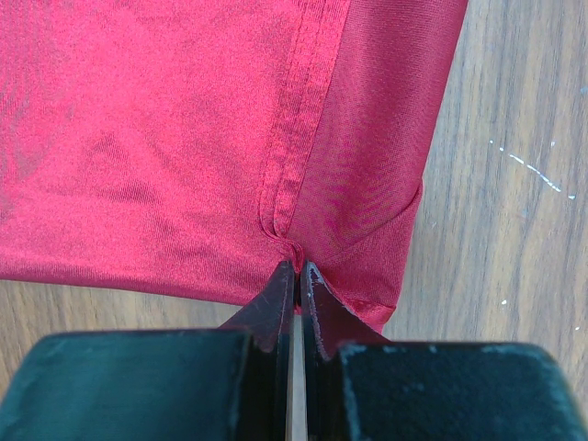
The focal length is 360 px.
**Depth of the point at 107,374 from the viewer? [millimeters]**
Depth: 32 mm.

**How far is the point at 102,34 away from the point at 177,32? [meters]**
That's roughly 0.028 m.

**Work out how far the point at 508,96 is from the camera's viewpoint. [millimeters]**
Its depth is about 140 mm.

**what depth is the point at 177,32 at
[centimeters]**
Its depth is about 13.2 cm.

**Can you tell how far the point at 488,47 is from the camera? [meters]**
Roughly 0.136 m from the viewpoint.

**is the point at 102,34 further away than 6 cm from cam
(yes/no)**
yes

